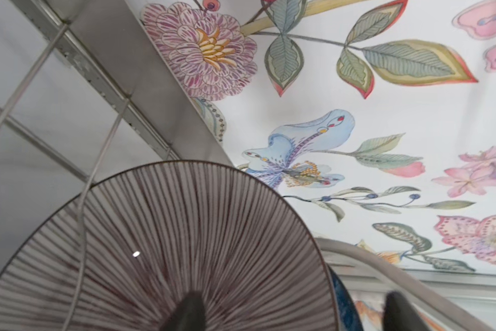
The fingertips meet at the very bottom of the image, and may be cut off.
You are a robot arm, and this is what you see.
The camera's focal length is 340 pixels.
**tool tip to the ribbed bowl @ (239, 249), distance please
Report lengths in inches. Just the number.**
2.0

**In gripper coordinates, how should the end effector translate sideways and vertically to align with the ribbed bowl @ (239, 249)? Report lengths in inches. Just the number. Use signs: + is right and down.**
[-0.8, 0.8]

